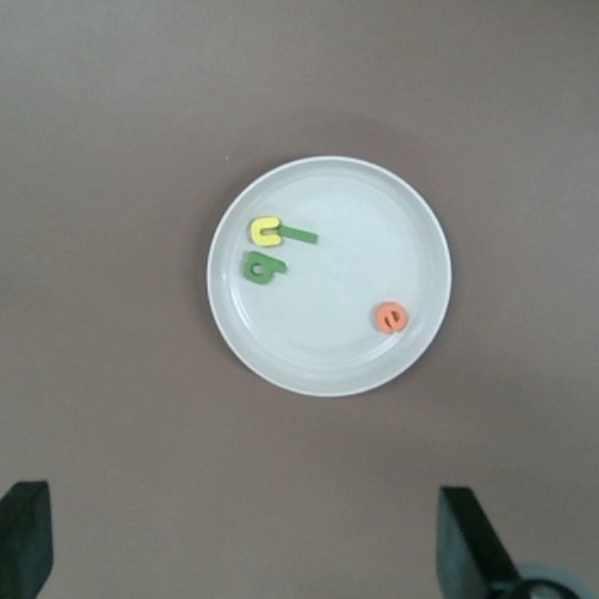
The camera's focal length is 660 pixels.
Give me the side offset to the plate at (298, 325), measured from the fingertips. In centimetres, please. No need to be exact. Don't use digits.
Answer:
Right by two centimetres
How far must the end effector move forward until its tips are level with the plate at (298, 325)? In centimetres, please. No need to be exact. Don't use digits.
Answer:
Thirty-nine centimetres
